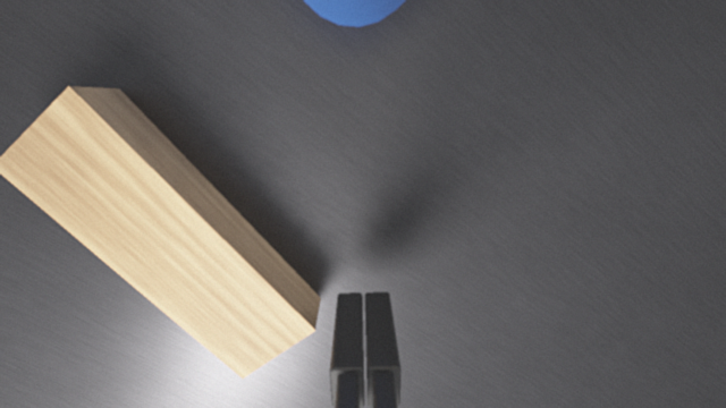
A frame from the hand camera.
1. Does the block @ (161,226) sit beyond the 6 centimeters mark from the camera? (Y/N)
Y
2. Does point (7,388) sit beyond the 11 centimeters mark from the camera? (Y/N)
Y
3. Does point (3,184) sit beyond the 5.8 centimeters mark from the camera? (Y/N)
Y
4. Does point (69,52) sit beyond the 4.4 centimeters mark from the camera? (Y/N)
Y
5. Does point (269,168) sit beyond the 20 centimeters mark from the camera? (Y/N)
N
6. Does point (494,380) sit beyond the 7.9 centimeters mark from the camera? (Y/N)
Y
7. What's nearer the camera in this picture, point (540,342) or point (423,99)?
point (423,99)
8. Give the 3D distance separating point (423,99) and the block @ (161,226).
10.1 centimeters
